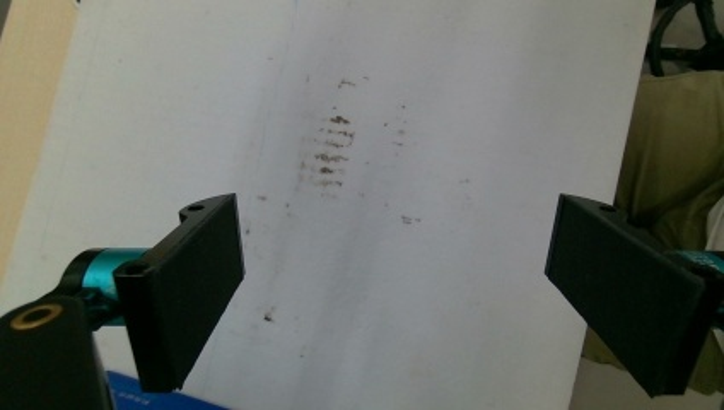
From this vantage point, how far off is the point at column 668, row 313?
[a] 7 centimeters
[b] 2 centimeters
[c] 4 centimeters
[d] 13 centimeters
a
depth of the point at column 465, row 29
[a] 8 centimeters
[b] 20 centimeters
[c] 31 centimeters
[d] 12 centimeters
c
In this picture, how far from the camera is the point at column 507, row 21?
[a] 15 centimeters
[b] 7 centimeters
[c] 31 centimeters
[d] 65 centimeters
c
If I'm looking through this camera, how far away is the point at column 379, row 234?
[a] 51 centimeters
[b] 31 centimeters
[c] 86 centimeters
b
Depth reading at the point at column 157, row 142?
[a] 10 centimeters
[b] 33 centimeters
[c] 18 centimeters
b
depth of the point at column 270, row 234
[a] 118 centimeters
[b] 16 centimeters
[c] 61 centimeters
[d] 31 centimeters
d
I'm checking: the point at column 193, row 135 further than 53 centimeters from the camera?
[a] Yes
[b] No
b
How far do you reckon the point at column 465, row 29 is from the point at column 157, row 142?
[a] 20 centimeters
[b] 41 centimeters
[c] 28 centimeters
c
